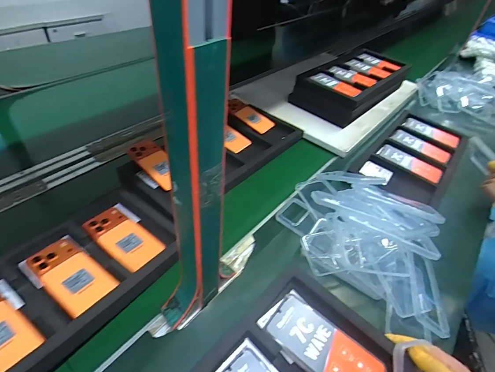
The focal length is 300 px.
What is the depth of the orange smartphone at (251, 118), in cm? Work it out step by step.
Edge pixels: (228, 101), (271, 128)
True size across the line of sight ≈ 15.8 cm
Apparent size = √((271 - 228)² + (128 - 101)²) = 51 px
Distance from the camera = focal length × true size / apparent size = 300 × 15.8 / 51 = 92.9 cm
